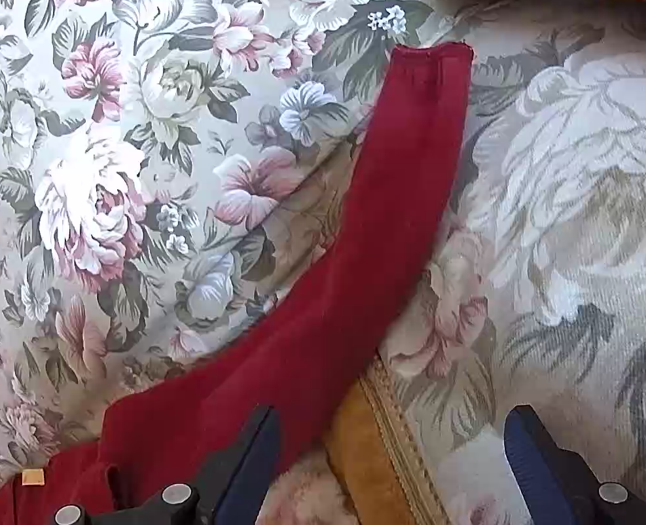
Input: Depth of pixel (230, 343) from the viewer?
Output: 30cm
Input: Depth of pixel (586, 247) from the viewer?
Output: 10cm
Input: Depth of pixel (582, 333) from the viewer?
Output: 10cm
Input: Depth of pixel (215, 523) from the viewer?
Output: 7cm
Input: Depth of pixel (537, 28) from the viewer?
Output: 16cm
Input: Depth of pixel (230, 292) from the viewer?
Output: 29cm
